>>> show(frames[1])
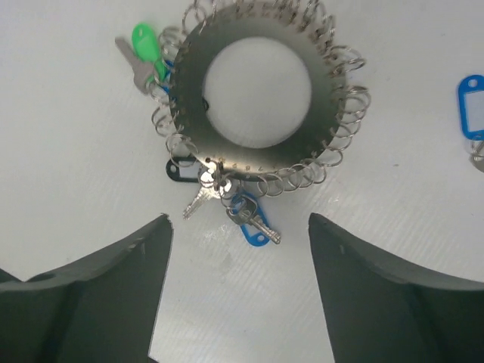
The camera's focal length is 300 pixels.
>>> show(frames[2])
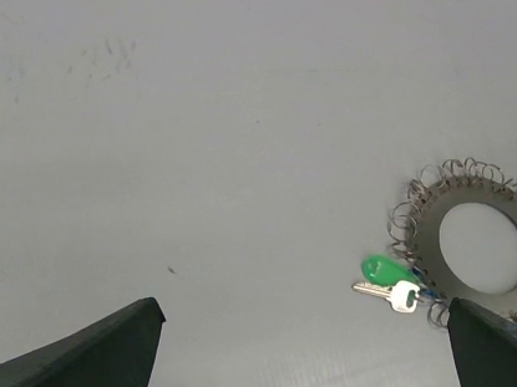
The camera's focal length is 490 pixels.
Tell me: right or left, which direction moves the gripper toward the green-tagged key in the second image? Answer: Right
